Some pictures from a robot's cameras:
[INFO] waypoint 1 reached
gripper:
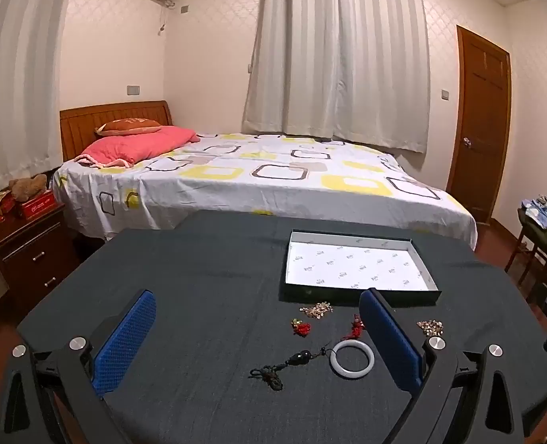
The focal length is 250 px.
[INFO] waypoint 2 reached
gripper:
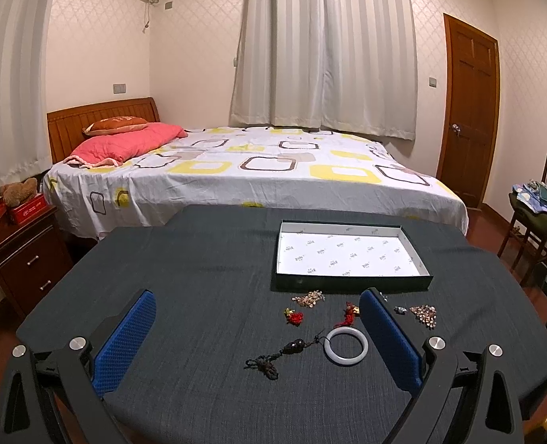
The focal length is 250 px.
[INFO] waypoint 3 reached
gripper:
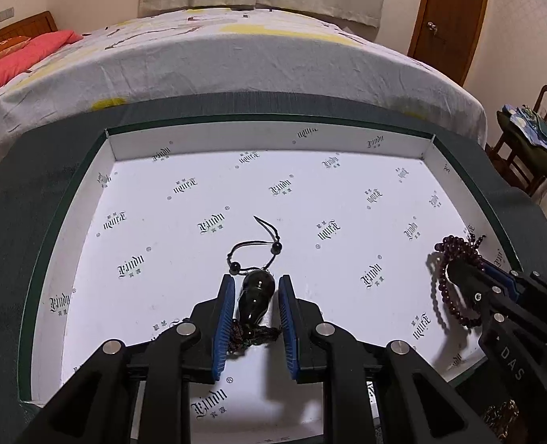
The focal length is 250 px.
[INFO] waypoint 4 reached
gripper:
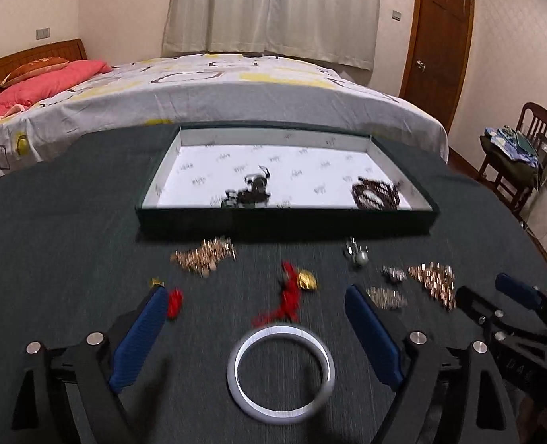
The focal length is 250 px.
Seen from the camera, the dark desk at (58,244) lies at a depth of 18.6 centimetres.
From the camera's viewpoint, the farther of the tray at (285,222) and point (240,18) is point (240,18).
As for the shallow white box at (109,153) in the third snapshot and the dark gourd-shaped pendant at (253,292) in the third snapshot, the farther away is the shallow white box.
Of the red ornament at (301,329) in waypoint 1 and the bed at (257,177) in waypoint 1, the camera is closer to the red ornament.
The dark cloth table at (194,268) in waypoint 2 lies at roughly 48.7 centimetres from the camera.
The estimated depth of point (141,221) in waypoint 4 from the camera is 20.0 centimetres.
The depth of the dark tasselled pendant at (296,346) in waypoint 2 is 32.8 centimetres.
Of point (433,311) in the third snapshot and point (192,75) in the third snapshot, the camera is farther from point (192,75) in the third snapshot.
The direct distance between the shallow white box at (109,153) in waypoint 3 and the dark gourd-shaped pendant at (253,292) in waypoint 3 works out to 17.5 centimetres.
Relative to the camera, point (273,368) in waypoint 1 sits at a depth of 30.0 centimetres.
